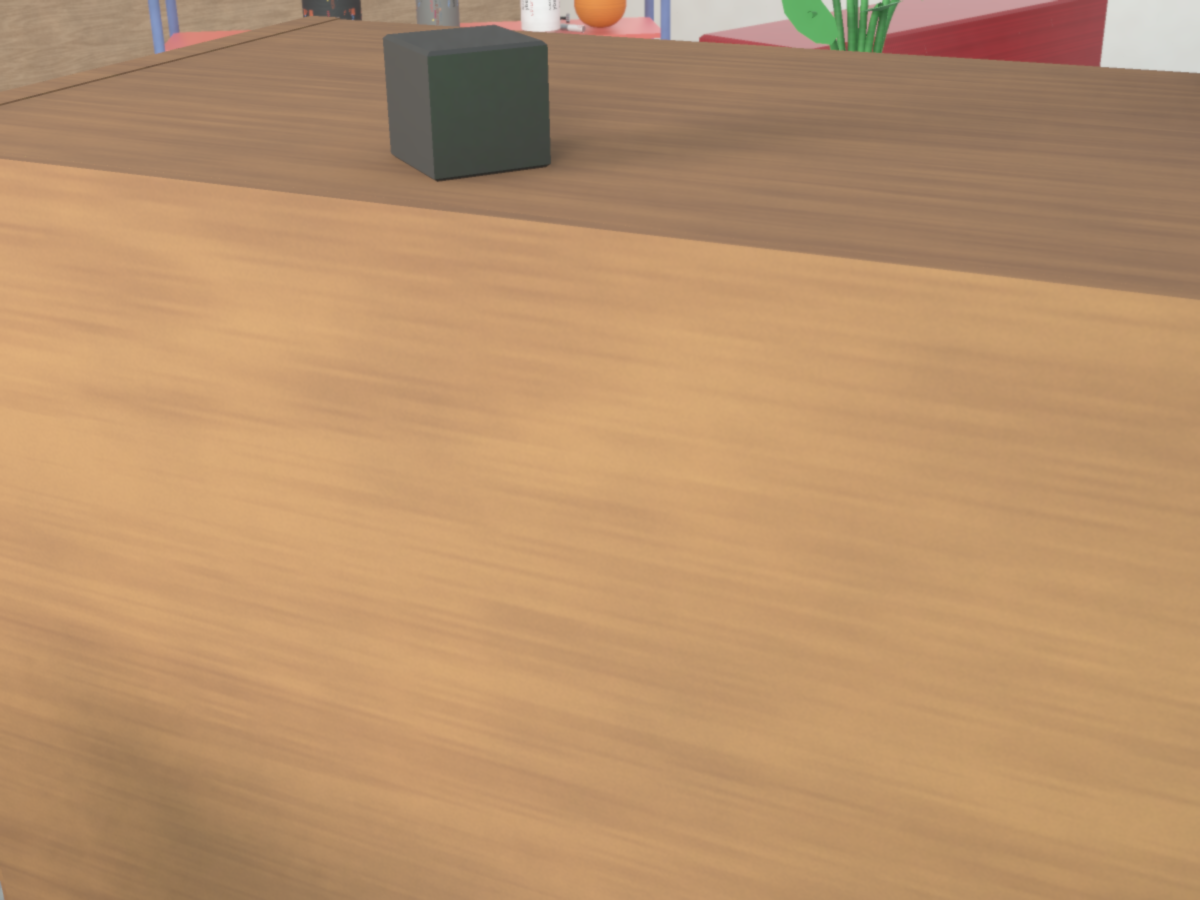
From the viewpoint of this photo, the block at pixel 468,101 is 311 millimeters away.
The span of the block at pixel 468,101 from edge to edge is 36 millimeters.
